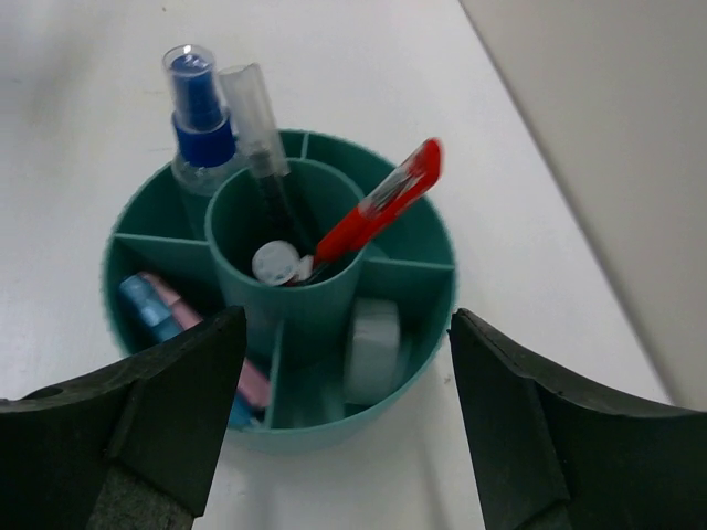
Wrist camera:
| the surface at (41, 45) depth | 35.7 cm |
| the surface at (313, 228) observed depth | 19.7 cm |
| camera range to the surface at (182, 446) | 10.0 cm |
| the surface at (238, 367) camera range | 14.4 cm |
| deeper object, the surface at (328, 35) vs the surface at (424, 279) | The surface at (328, 35) |
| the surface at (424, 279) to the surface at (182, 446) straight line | 12.3 cm |
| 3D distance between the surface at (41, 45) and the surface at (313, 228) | 33.6 cm |
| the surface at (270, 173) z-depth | 17.2 cm |
